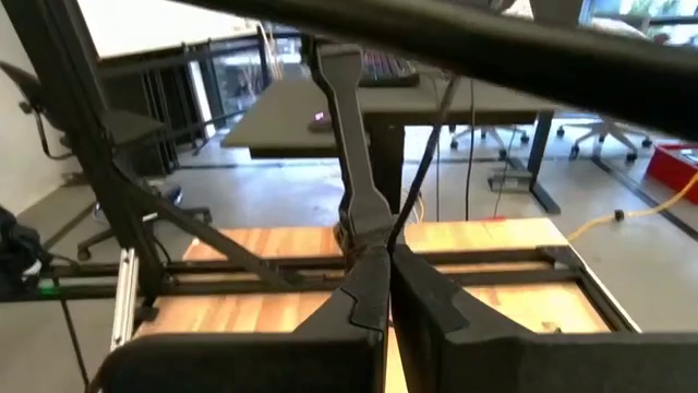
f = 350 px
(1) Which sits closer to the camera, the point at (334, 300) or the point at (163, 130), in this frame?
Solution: The point at (334, 300).
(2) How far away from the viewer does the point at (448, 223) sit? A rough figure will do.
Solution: Approximately 75 centimeters.
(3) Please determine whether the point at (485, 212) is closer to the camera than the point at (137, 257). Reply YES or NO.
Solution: NO.
